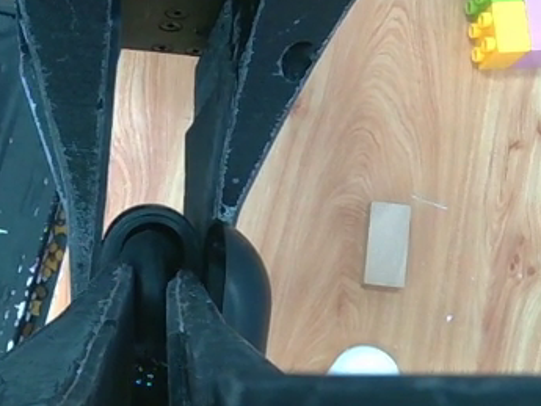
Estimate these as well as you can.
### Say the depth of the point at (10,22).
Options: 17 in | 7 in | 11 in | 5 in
17 in

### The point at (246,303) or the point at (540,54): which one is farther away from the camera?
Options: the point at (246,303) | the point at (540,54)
the point at (540,54)

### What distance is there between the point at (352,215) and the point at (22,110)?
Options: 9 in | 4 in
9 in

